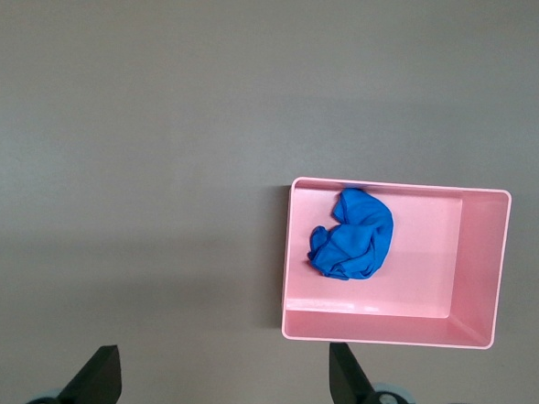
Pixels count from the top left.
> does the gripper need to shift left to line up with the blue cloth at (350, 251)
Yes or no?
no
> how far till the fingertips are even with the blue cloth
approx. 41.0 centimeters
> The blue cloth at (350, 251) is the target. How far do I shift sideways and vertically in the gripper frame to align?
right 18.2 centimeters and down 3.7 centimeters
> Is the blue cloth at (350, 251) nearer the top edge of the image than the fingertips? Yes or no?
yes
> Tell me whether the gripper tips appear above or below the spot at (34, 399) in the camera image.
above
